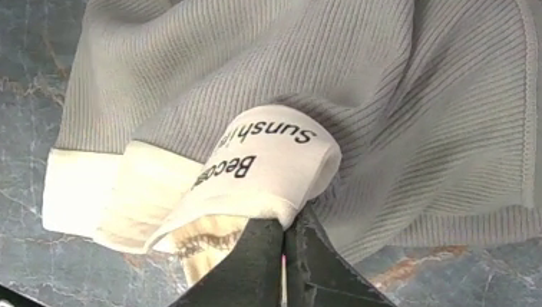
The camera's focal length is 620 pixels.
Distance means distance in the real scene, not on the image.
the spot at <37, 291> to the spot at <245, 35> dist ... 7 in.
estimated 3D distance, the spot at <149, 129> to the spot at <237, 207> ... 3 in.
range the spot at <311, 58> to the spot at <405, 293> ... 4 in.
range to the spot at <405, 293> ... 9 in.
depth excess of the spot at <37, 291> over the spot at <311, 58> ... 5 in.
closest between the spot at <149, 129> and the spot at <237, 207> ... The spot at <237, 207>.
